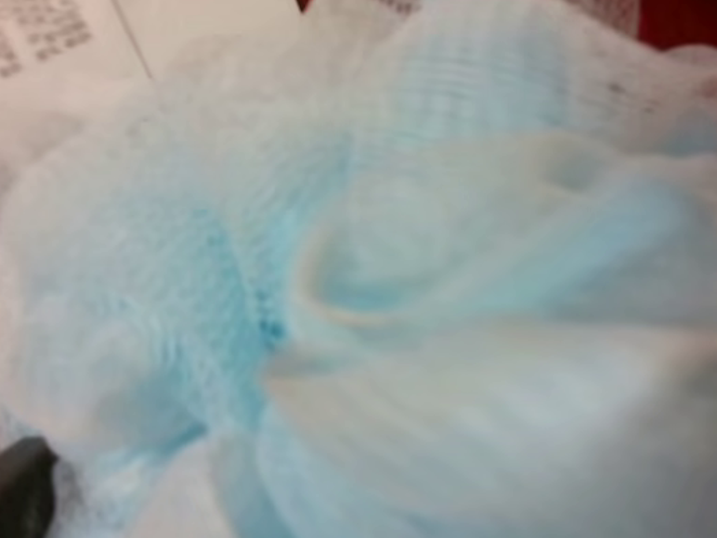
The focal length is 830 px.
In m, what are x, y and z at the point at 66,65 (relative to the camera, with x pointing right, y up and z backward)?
(-0.056, 0.039, -0.162)

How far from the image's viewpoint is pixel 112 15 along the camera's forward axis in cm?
15.8

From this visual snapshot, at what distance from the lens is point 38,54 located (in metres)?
0.161

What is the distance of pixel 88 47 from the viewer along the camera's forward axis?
16.0 cm

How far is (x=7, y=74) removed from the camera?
16.4 cm

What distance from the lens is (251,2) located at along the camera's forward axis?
6.27 inches

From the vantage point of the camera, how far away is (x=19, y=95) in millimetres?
165

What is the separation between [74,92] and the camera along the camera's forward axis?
0.162 metres

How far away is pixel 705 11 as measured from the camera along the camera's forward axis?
0.154 m

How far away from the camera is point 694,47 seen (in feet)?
0.497
